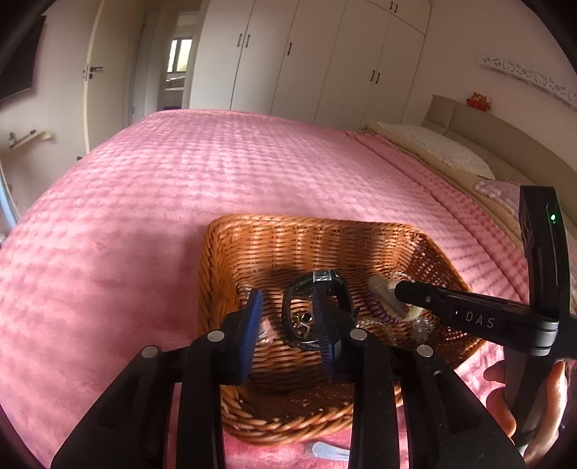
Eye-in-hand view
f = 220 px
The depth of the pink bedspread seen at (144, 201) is 11.1 inches.
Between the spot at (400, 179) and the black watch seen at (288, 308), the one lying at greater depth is the spot at (400, 179).
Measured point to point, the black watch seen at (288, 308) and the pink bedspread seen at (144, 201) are 10.6 inches apart.
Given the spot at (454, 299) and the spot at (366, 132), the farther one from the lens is the spot at (366, 132).
